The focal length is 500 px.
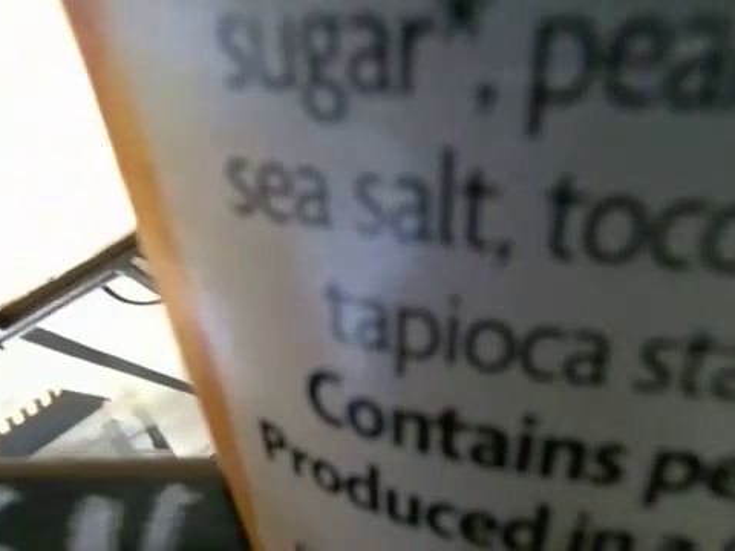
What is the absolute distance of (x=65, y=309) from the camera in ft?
1.594

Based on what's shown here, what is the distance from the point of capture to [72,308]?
1.611 feet

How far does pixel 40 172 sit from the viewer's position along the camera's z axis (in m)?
0.349

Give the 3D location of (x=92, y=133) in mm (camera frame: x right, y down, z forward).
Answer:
(-183, -95, 347)

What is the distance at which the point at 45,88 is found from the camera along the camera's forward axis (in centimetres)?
30.1

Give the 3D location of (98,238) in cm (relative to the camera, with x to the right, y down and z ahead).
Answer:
(-22.7, -3.2, 44.0)

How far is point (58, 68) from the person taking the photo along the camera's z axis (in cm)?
29.4

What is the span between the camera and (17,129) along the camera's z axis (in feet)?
1.028

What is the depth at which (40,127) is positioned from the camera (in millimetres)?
321

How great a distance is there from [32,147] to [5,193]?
4.3cm

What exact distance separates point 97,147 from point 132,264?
6.33 inches

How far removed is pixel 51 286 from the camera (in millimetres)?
457

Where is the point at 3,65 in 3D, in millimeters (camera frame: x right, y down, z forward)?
(-191, -111, 277)

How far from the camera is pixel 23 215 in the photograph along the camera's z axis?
0.371 metres
